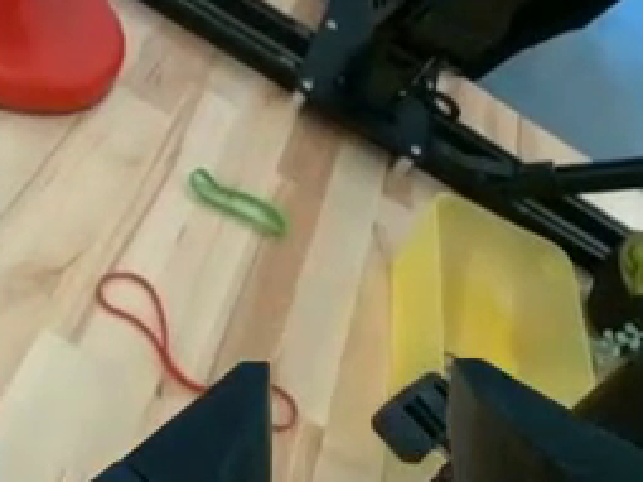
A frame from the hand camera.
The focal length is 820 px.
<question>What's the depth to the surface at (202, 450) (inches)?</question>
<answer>3.0in</answer>
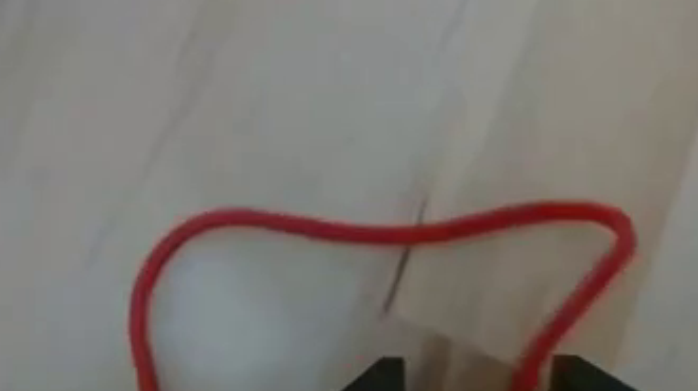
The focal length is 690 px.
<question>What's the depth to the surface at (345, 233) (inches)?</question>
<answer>4.5in</answer>
